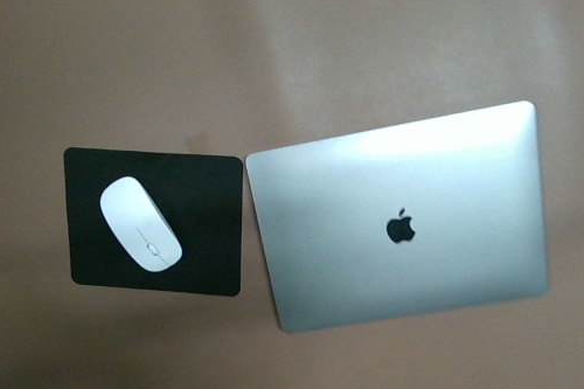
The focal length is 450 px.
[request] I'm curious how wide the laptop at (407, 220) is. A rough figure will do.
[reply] 21 centimeters
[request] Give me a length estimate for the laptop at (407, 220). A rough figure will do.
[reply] 30 centimeters
